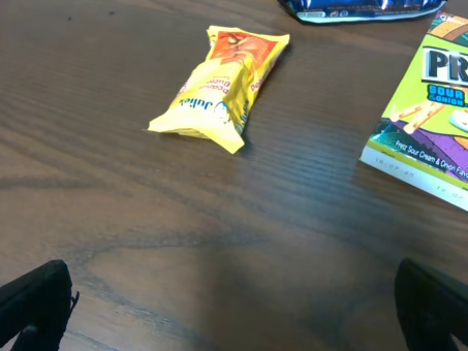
- Give three numbers, x, y, z, in cm: the position of the yellow packet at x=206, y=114 relative to the camera, with axes x right, y down, z forward.
= [-1.3, -3.0, 20.5]
